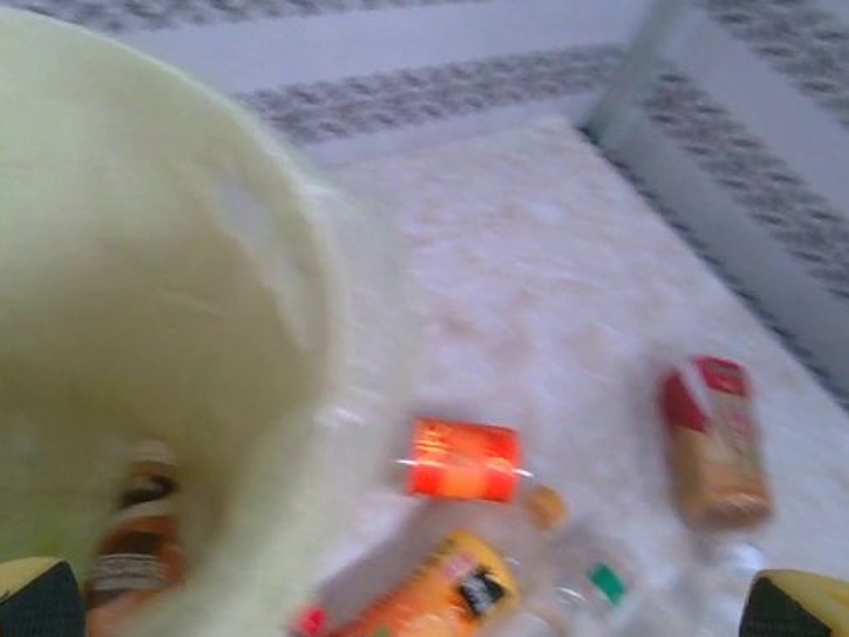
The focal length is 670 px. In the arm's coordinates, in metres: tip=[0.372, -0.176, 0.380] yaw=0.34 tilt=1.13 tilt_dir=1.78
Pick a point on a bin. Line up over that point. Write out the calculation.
Bin: pixel (78, 315)
Where the gripper would land: below the image
Error right in the image ≈ -0.123 m
Error up in the image ≈ 0.201 m
Image right, in the arm's axes = (cos(yaw), sin(yaw)) = (cos(0.34), sin(0.34)) = (0.943, 0.333)
Image up, in the arm's axes = (-sin(yaw), cos(yaw)) = (-0.333, 0.943)
Move = error right × image right + error up × image up = -0.123 × (0.943, 0.333) + 0.201 × (-0.333, 0.943) = (-0.183, 0.149) m
New position = tip + move = (0.372, -0.176) + (-0.183, 0.149) = (0.189, -0.027) m
Distance to move = √((-0.183)² + 0.149²) = 0.236 m
Lined up already (within 0.02 m)? 0.236 ≥ 0.02, so no
